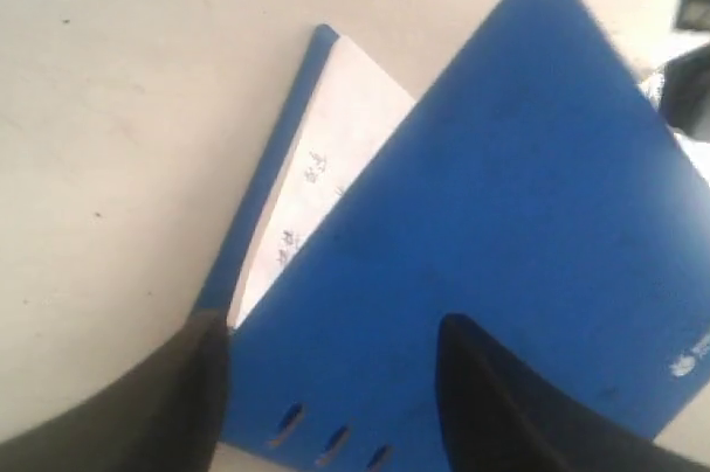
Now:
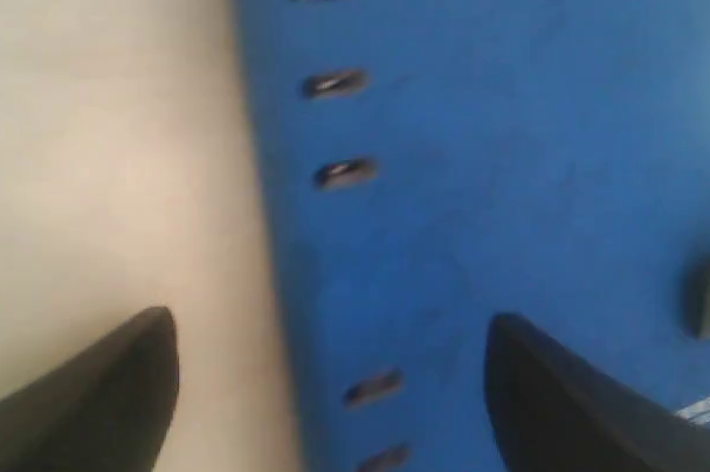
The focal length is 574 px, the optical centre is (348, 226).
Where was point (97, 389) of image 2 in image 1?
on the gripper
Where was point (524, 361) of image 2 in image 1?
on the gripper
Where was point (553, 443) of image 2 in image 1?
on the gripper
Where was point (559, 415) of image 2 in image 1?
on the gripper
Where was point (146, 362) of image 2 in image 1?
on the gripper
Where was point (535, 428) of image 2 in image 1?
on the gripper
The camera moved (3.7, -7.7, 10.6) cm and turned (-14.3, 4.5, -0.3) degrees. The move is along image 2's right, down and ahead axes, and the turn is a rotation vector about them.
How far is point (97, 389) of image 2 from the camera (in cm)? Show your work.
Same point in image 1: it moves with the camera, so can't triangulate
Depth by eye ≈ 8.3 cm
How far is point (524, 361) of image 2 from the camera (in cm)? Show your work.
Same point in image 1: it moves with the camera, so can't triangulate
Depth by eye ≈ 10.4 cm
